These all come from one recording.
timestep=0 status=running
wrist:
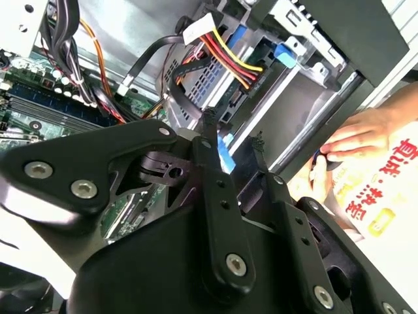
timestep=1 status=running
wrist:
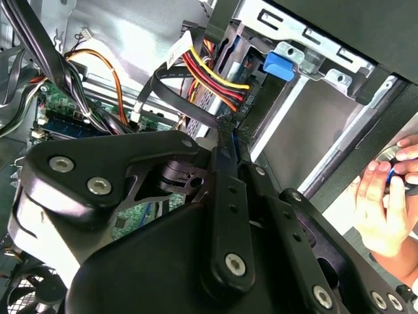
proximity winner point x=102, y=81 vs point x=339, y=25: point x=339, y=25
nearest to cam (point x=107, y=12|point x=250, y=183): point x=250, y=183
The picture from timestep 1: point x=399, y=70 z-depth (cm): 13.4
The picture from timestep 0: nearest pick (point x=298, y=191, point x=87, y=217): point x=87, y=217
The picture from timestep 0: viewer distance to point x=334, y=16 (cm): 15.9
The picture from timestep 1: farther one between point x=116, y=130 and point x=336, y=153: point x=116, y=130
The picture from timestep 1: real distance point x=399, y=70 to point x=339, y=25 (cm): 4.4
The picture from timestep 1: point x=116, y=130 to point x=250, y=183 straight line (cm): 17.5
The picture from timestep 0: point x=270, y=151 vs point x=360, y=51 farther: point x=270, y=151
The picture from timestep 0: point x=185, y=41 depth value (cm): 18.5
